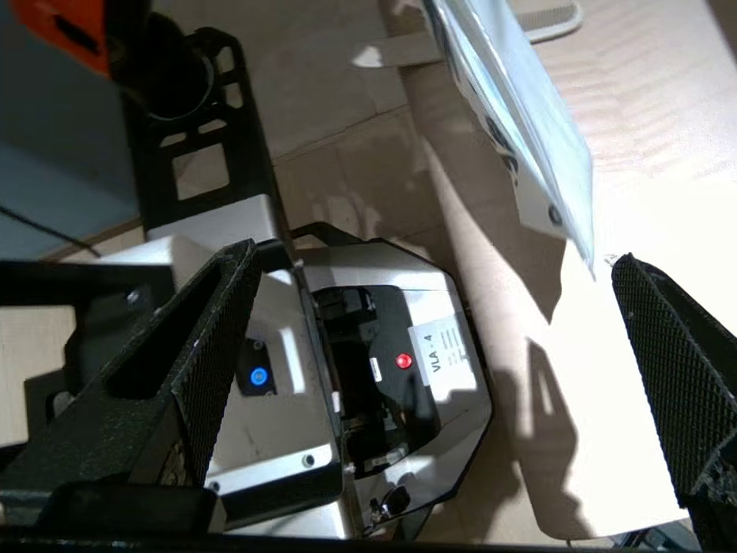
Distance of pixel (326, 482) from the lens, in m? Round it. Roughly 0.45 meters.
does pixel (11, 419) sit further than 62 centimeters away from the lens Yes.
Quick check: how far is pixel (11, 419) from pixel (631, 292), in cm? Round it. Roughly 158 centimeters.
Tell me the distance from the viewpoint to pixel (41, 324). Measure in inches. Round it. Roughly 52 inches.
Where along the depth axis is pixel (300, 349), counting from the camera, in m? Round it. Roughly 0.46 meters.
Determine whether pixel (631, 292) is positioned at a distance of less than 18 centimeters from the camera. Yes.
